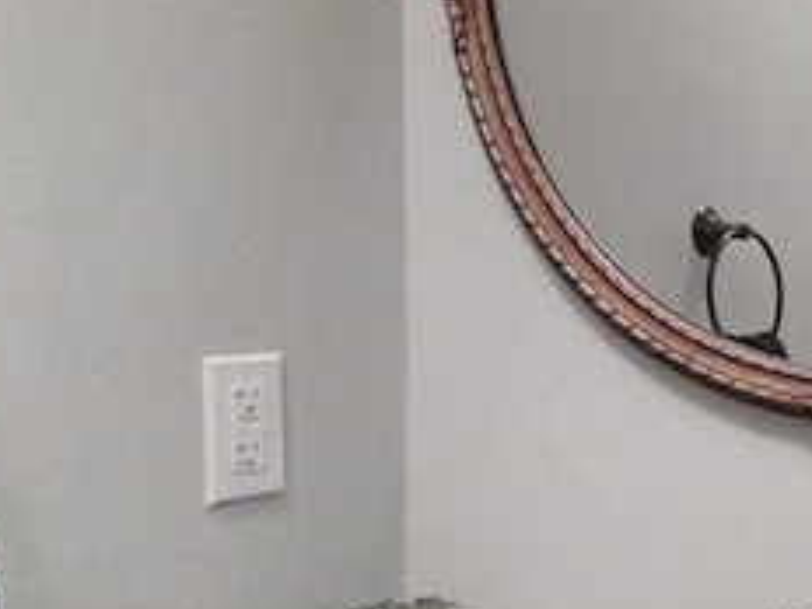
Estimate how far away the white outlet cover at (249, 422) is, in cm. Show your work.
Endpoints: (242, 354), (246, 506)
Physical span ~ 11.5 cm
Span in pixels = sqrt((246 - 242)**2 + (506 - 354)**2) = 152 px
Focal length ~ 1870 px
Depth = focal length * physical span / span in pixels = 1870 * 11.5 / 152 = 141.5 cm
